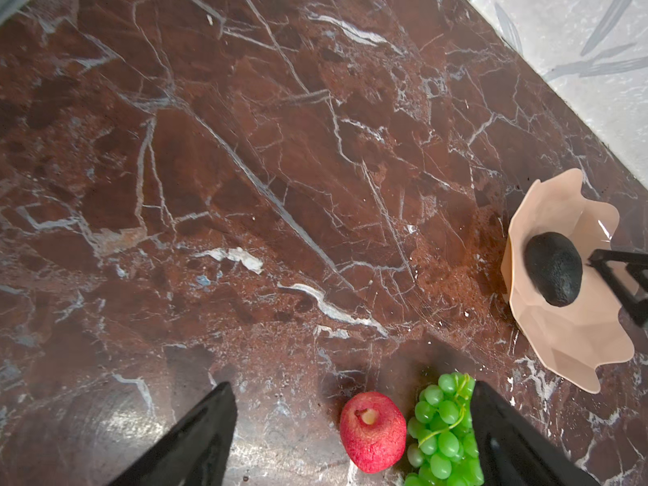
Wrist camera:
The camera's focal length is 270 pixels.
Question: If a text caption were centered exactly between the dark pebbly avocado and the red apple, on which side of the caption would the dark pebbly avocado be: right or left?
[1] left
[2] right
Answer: [2] right

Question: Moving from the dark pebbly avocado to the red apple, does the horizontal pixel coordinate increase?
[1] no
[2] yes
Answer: [1] no

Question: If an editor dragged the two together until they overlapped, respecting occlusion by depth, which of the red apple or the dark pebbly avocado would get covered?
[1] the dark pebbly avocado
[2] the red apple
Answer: [1] the dark pebbly avocado

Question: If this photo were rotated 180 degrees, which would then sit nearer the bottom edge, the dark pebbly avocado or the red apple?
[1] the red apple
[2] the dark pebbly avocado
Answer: [2] the dark pebbly avocado

